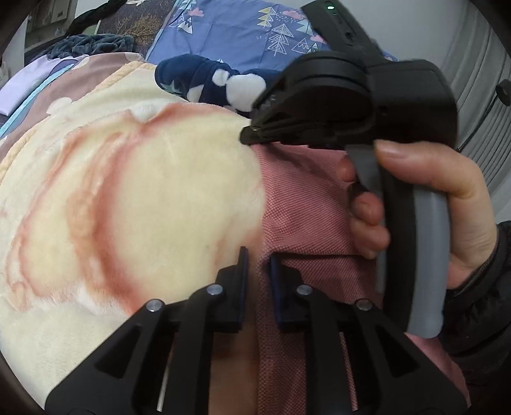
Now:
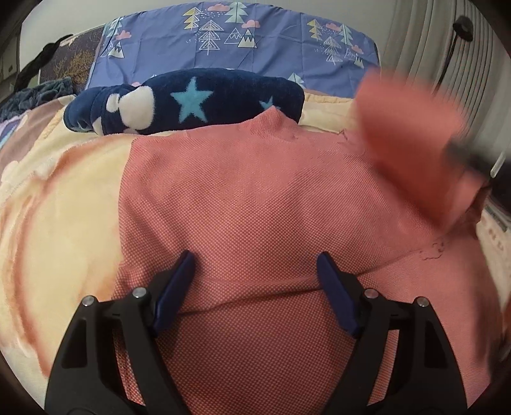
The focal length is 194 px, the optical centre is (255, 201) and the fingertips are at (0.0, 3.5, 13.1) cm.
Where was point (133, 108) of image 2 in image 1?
[241, 90]
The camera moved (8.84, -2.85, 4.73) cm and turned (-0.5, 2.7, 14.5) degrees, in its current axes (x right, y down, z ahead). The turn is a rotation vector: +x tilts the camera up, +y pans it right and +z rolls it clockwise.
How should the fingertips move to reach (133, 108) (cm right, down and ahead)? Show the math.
Same point in image 1: (241, 90)
Lens distortion: too large to triangulate
Depth ~ 19.3 cm
Right of the camera ~ -15.9 cm
Down from the camera ~ -12.0 cm
From the fingertips = (right, down, depth) - fingertips = (-15.9, -12.0, 19.3) - (0.0, 3.5, 13.1) = (-15.9, -15.5, 6.2) cm
Would closing now pinch that exact spot? no
